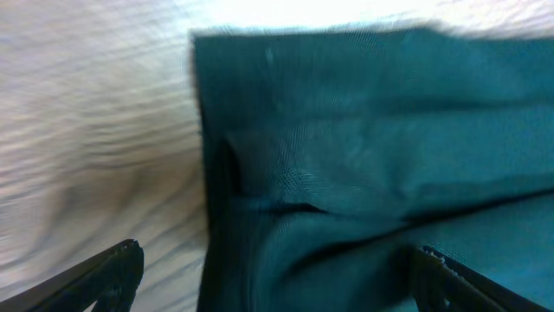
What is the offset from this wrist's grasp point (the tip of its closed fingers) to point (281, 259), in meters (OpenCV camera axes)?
(0.002, 0.005, 0.012)

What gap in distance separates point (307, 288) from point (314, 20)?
11.2cm

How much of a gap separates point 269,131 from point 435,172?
0.07 meters

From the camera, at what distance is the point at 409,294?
0.10 m

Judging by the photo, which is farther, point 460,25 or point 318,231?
point 460,25

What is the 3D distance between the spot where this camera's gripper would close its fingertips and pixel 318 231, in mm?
24

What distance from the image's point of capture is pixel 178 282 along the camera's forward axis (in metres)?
0.12

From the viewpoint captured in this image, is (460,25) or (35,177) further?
(460,25)

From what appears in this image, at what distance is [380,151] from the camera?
0.12 m

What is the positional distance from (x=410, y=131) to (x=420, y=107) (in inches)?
0.63

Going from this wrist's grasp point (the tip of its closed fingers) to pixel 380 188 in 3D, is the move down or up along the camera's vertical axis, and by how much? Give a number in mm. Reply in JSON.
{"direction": "up", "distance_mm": 21}

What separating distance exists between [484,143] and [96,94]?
168 millimetres

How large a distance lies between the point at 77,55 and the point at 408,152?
14.2 cm

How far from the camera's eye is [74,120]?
0.376ft

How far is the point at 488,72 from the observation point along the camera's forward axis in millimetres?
133

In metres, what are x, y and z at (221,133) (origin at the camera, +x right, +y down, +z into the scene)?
(-0.024, -0.010, 0.121)

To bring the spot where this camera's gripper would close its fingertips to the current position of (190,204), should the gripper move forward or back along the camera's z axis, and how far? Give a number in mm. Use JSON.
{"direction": "forward", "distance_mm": 28}

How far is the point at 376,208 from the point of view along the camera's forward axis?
0.12 meters

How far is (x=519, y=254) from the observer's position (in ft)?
0.36

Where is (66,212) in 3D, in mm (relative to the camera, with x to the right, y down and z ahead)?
(-89, 23, 117)

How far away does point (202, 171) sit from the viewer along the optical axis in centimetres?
12.3

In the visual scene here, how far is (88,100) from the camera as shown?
0.12 metres

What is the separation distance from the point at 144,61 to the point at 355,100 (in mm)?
91

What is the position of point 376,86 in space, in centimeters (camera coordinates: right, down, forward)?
(4.4, -3.2, 12.6)
